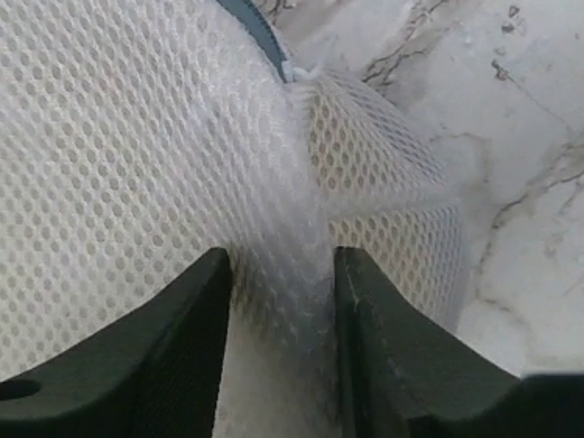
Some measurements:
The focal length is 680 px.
Report the point-to-point distance between point [321, 28] and point [158, 392]. Report lengths in centimetres. Digits only.
Answer: 22
Are the camera and point [22, 340] separated by more than 7 centimetres?
Answer: yes
depth of point [87, 81]
Report lengths in centimetres. Digits only.
Answer: 15
How far does the camera sit from point [158, 392] (centimetres)? Digits only.
Answer: 8
Where along the depth axis is point [480, 223], counting from the camera (centimetres)? Digits only.
Answer: 27
